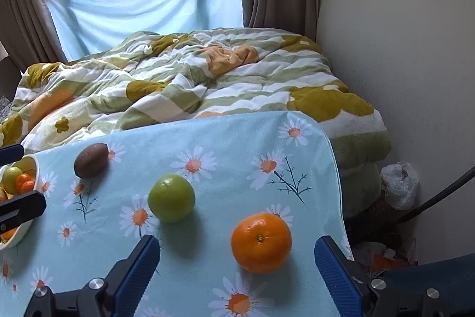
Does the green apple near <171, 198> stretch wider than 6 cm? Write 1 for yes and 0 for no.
0

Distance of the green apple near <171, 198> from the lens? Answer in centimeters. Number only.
21.4

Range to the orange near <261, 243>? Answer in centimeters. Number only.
18.5

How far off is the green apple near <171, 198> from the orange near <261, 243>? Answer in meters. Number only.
0.100

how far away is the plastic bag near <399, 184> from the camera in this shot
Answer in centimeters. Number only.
54.6

